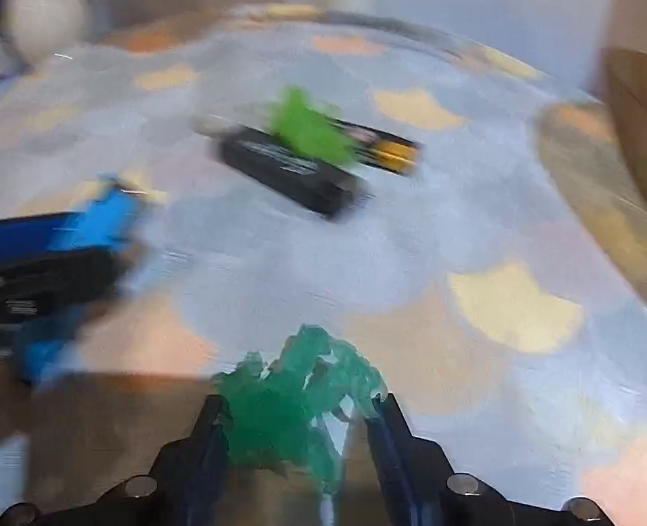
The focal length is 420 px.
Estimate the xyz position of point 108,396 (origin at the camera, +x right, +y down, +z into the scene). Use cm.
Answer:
(-7.0, 4.3, 11.9)

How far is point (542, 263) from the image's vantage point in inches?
6.42

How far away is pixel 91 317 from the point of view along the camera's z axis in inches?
5.48

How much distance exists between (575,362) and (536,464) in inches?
1.73

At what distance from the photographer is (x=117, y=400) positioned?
0.118m

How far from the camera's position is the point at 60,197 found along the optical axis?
0.187 metres

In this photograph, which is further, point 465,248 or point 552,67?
point 552,67

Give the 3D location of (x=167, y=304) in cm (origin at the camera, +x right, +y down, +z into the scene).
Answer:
(-5.7, 1.5, 14.5)

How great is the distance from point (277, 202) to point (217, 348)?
0.075 metres

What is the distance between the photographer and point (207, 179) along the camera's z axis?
19.5 cm

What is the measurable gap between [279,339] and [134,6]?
521 mm

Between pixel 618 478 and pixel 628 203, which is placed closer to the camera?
pixel 618 478

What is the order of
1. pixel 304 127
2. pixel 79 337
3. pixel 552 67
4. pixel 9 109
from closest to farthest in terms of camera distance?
1. pixel 79 337
2. pixel 304 127
3. pixel 9 109
4. pixel 552 67

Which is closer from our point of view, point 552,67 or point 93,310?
point 93,310

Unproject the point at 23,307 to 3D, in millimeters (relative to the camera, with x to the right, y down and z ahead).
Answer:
(-76, 10, 86)

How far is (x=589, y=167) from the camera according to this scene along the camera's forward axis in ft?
0.714

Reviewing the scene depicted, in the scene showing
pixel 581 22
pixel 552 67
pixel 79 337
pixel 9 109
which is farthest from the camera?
pixel 552 67

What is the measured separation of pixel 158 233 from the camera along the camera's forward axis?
170mm

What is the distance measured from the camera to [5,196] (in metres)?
0.190

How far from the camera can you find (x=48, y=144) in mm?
225

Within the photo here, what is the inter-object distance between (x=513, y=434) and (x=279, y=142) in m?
0.161

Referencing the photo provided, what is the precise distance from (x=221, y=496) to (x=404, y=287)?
9.6 cm
